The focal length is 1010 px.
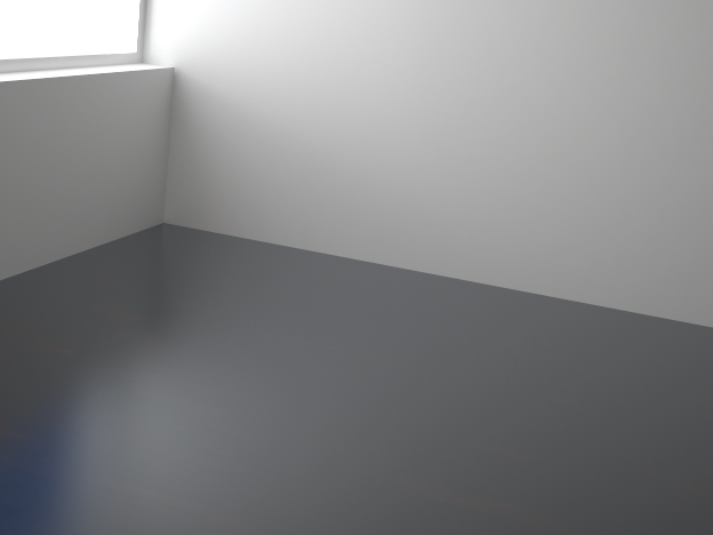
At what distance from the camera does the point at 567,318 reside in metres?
4.64

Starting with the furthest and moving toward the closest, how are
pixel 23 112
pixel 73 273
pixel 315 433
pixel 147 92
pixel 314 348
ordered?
1. pixel 147 92
2. pixel 73 273
3. pixel 23 112
4. pixel 314 348
5. pixel 315 433

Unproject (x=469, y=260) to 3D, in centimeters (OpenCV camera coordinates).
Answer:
(56, -4, 505)

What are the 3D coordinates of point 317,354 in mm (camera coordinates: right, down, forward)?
(-150, 325, 3929)

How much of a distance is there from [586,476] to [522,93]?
215cm

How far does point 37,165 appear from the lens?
4.48 metres

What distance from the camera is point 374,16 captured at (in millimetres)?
4933

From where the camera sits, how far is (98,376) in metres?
3.55

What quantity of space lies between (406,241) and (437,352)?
46.3 inches

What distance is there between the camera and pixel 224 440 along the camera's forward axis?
3180mm

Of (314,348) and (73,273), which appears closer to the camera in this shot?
(314,348)

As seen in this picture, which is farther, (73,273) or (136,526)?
(73,273)

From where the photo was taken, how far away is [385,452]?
3.21 metres

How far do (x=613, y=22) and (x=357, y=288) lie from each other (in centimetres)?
172

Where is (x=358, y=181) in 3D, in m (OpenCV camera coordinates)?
(0.01, -0.44, 5.17)

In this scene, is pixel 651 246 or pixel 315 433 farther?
pixel 651 246

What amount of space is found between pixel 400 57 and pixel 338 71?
34cm

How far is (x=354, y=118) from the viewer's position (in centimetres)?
509

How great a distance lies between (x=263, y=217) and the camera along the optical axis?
541 centimetres

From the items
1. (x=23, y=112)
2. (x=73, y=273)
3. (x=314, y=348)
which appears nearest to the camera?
(x=314, y=348)

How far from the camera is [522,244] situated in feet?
16.2

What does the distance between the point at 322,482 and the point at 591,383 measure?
4.45 feet

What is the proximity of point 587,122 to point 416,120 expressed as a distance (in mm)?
846
